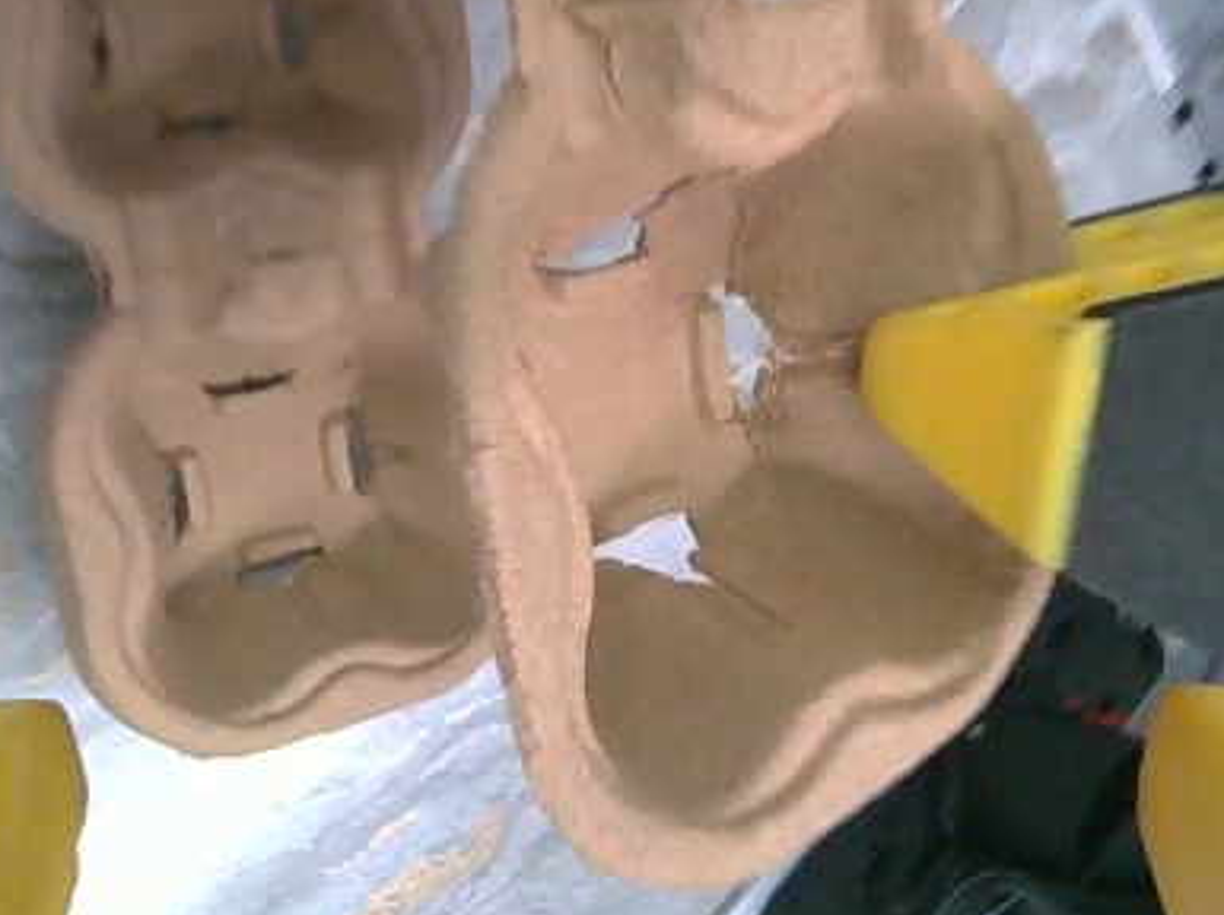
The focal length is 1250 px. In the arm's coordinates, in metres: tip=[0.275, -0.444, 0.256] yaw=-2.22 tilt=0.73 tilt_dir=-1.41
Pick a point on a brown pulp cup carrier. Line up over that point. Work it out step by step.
Brown pulp cup carrier: at (732, 103)
Spot straight below the gripper: (128, 511)
Gap right in the image: about 0.037 m
Gap up in the image: about 0.061 m
Image right, in the arm's axes = (cos(yaw), sin(yaw)) = (cos(-2.22), sin(-2.22)) = (-0.605, -0.797)
Image up, in the arm's axes = (-sin(yaw), cos(yaw)) = (0.797, -0.605)
Move = gap right * image right + gap up * image up = 0.037 * (-0.605, -0.797) + 0.061 * (0.797, -0.605) = (0.026, -0.066) m
Goal = tip + move = (0.275, -0.444) + (0.026, -0.066) = (0.301, -0.510) m
Length of the move = sqrt(0.026^2 + (-0.066)^2) = 0.071 m
Lined up before moving (within 0.02 m)? 0.071 >= 0.02, so no
